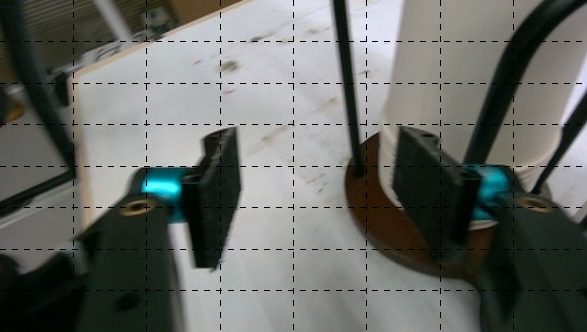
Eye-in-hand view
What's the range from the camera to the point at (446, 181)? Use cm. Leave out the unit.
7.4
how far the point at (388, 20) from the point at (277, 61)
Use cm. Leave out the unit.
14.2
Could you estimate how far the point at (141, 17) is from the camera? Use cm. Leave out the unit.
185.5
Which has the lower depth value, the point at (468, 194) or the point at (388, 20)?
point at (468, 194)
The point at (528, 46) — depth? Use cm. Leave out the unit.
6.9
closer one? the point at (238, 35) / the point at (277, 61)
point at (277, 61)
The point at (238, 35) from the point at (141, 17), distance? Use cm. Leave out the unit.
184.5
